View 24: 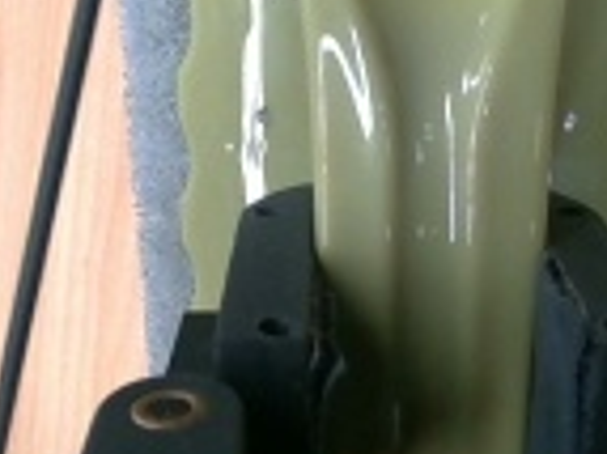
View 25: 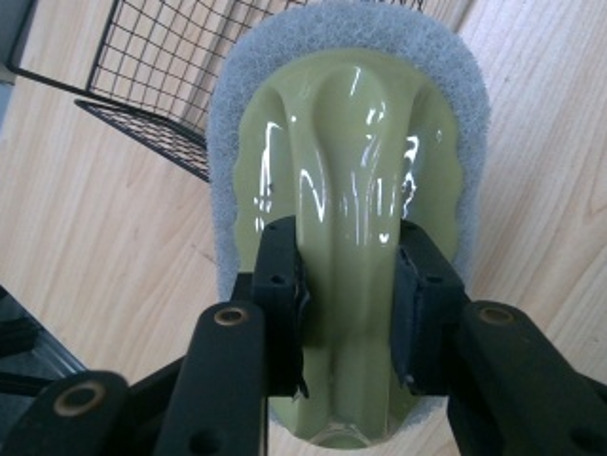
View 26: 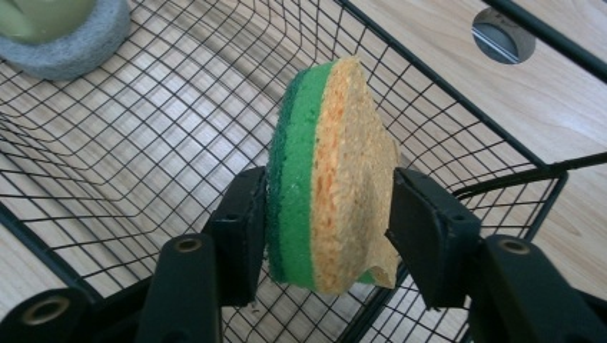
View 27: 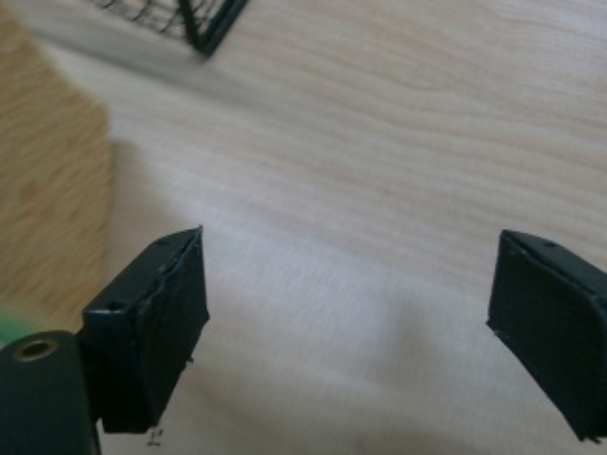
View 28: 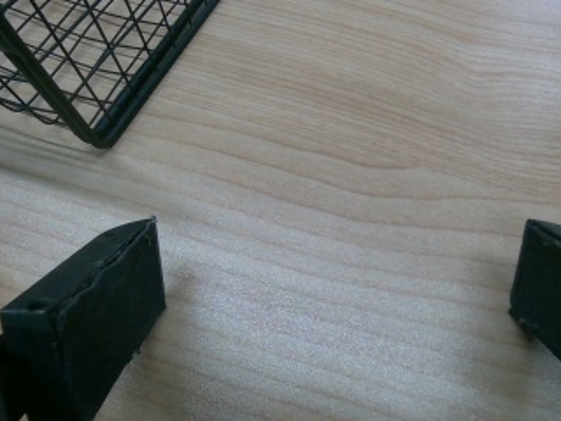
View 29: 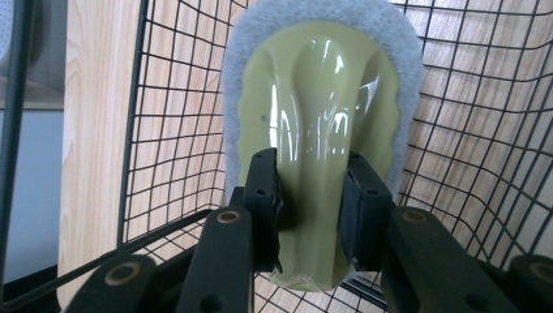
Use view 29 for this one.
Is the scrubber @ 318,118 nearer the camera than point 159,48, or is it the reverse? Between point 159,48 and the scrubber @ 318,118, the nearer to the camera turns out to be the scrubber @ 318,118.
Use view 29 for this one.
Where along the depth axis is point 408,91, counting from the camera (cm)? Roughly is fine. Point 408,91 lies at roughly 10 cm from the camera.
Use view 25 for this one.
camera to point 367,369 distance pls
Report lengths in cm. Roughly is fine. Point 367,369 appears at a camera distance of 9 cm.
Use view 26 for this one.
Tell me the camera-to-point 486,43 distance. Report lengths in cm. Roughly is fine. Seen from the camera, point 486,43 lies at a depth of 24 cm.
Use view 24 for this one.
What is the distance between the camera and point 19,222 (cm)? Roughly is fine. The camera sees point 19,222 at a depth of 36 cm.
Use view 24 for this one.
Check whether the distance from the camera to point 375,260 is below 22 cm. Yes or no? Yes.
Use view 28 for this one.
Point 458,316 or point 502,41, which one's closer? Comparing point 502,41 with point 458,316, the nearer to the camera is point 458,316.
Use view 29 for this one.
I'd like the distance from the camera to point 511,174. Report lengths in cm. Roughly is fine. In camera coordinates, point 511,174 has a depth of 13 cm.
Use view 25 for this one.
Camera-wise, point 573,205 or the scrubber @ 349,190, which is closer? In the depth comparison of point 573,205 and the scrubber @ 349,190, the closer one is the scrubber @ 349,190.
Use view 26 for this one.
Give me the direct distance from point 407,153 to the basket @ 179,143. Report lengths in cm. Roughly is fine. The distance from point 407,153 to the basket @ 179,143 is 14 cm.
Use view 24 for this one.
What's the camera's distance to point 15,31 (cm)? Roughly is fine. Looking through the camera, point 15,31 is about 35 cm away.
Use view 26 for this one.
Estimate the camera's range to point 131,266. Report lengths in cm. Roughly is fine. Point 131,266 has a depth from the camera of 17 cm.
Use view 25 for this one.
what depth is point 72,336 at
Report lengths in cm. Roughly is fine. The camera is separated from point 72,336 by 37 cm.
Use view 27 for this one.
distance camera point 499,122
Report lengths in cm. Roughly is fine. The camera sees point 499,122 at a depth of 16 cm.
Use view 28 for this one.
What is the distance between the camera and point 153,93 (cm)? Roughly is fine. Point 153,93 sits 13 cm from the camera.
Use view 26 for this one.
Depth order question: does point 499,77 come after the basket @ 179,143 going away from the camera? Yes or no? Yes.
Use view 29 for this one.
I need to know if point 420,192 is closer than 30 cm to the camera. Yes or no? Yes.
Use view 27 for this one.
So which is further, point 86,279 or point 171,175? Between point 86,279 and point 171,175, the greater distance from the camera belongs to point 171,175.
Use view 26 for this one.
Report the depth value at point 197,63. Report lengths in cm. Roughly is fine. The range from the camera to point 197,63 is 20 cm.
